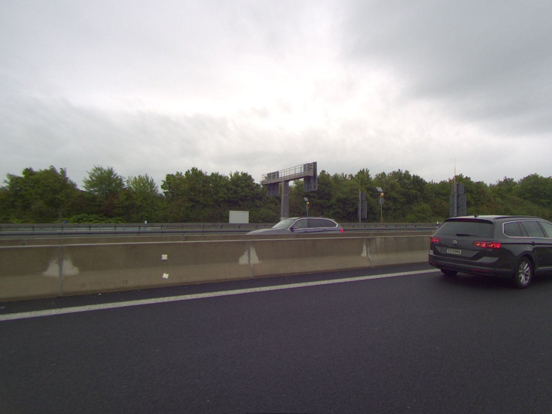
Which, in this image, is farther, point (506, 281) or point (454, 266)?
point (506, 281)

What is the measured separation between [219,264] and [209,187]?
203 feet

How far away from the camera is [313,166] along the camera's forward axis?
43.7 m

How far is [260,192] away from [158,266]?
64.6 meters

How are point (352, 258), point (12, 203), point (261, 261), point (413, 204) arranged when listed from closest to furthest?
1. point (261, 261)
2. point (352, 258)
3. point (12, 203)
4. point (413, 204)

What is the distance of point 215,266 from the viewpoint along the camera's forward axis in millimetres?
7104

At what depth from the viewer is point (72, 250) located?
599 centimetres

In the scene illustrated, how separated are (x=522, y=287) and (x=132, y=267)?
7703 millimetres

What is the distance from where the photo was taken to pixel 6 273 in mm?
5492

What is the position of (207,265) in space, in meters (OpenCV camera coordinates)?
(-1.41, 1.17, 7.09)

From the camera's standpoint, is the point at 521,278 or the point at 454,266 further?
the point at 521,278

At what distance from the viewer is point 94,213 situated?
2454 inches

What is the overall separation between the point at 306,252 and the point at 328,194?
6491 cm

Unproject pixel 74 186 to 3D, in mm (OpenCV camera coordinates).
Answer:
(-27171, -2616, 46349)

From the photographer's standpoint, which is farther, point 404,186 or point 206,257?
point 404,186

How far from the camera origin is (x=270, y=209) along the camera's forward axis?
225 feet

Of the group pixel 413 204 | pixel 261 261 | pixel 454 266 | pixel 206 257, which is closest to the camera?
pixel 454 266

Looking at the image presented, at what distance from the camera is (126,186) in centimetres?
6594

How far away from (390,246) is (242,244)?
15.1 feet

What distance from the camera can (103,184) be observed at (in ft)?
215

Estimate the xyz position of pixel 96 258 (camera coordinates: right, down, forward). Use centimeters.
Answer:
(-320, 89, 613)

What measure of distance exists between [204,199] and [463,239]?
206ft

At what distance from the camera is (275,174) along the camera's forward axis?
50.4m
